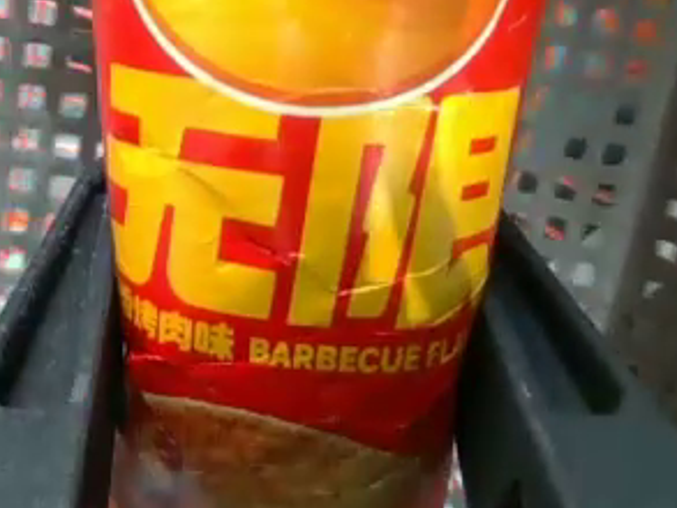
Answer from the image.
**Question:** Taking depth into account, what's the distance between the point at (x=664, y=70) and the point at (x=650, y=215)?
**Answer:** The Euclidean distance from the point at (x=664, y=70) to the point at (x=650, y=215) measures 3.7 centimetres.

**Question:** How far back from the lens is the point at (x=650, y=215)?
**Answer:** Measured from the camera, the point at (x=650, y=215) is 21.2 centimetres away.

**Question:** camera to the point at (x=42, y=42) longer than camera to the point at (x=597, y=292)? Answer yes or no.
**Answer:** No

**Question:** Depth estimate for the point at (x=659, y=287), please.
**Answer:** The range from the camera to the point at (x=659, y=287) is 20.8 centimetres.

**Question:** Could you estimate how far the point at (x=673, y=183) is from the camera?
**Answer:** The estimated depth of the point at (x=673, y=183) from the camera is 20.7 centimetres.

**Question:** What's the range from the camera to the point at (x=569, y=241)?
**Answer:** The point at (x=569, y=241) sits 21.4 centimetres from the camera.

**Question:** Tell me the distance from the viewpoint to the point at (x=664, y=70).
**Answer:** Seen from the camera, the point at (x=664, y=70) lies at a depth of 20.7 centimetres.

